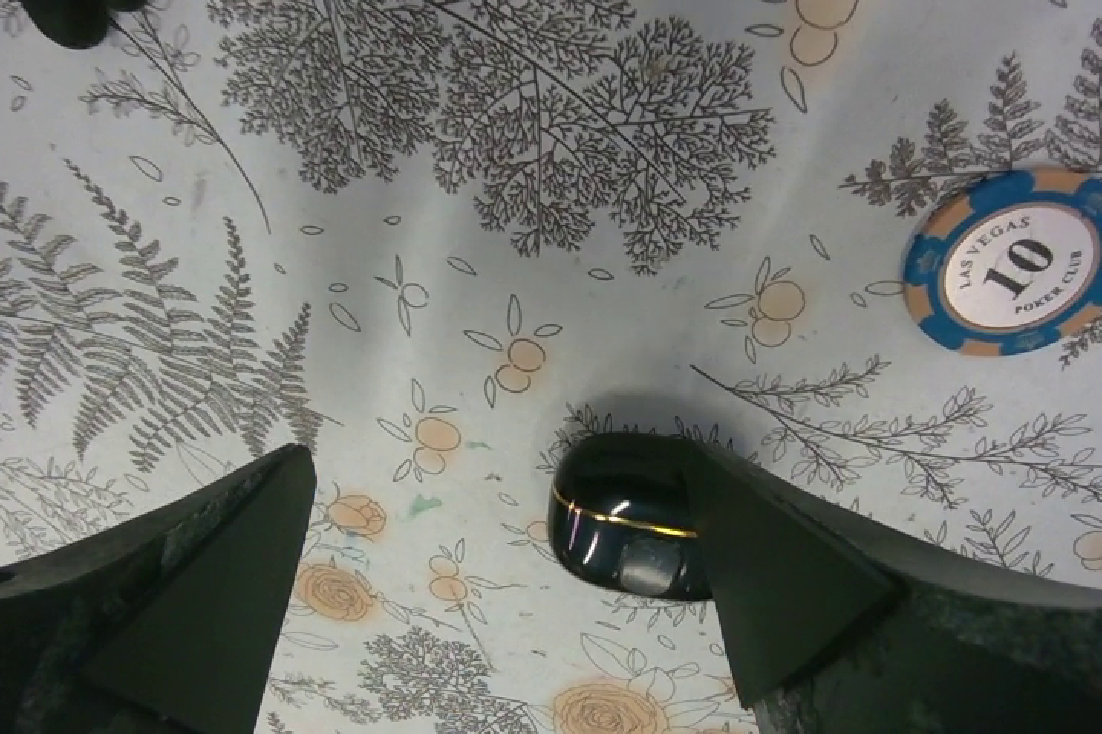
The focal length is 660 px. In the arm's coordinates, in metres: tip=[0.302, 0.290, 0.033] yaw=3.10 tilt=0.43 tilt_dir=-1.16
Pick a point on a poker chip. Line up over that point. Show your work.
Poker chip: pixel (1021, 256)
Where the gripper would land: (520, 394)
Gap right in the picture ≈ 0.104 m
Gap up in the picture ≈ 0.044 m
Picture right, in the arm's axes = (cos(yaw), sin(yaw)) = (cos(3.10), sin(3.10)) = (-0.999, 0.042)
Picture up, in the arm's axes = (-sin(yaw), cos(yaw)) = (-0.042, -0.999)
Move = gap right × picture right + gap up × picture up = 0.104 × (-0.999, 0.042) + 0.044 × (-0.042, -0.999) = (-0.106, -0.040) m
Target = tip + move = (0.302, 0.290) + (-0.106, -0.040) = (0.196, 0.250) m
Length of the move = √((-0.106)² + (-0.040)²) = 0.113 m
Lined up to begin with (within 0.02 m)? 0.113 ≥ 0.02, so no
